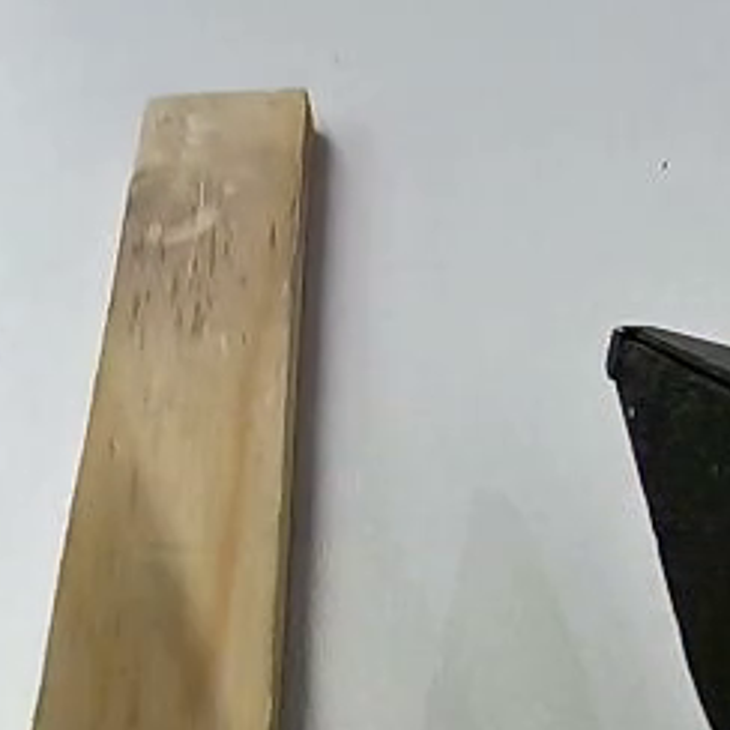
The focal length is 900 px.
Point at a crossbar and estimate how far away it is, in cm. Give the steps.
Pixel: (189, 477)
Edge pixels: (73, 502), (288, 515)
Size in pixels = sqrt((288 - 73)**2 + (515 - 502)**2) = 215 px
True size ~ 2.7 cm
Depth = focal length * true size / size in pixels = 900 * 2.7 / 215 = 11.3 cm
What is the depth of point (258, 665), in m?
0.102
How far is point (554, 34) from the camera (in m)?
0.160
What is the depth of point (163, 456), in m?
0.115
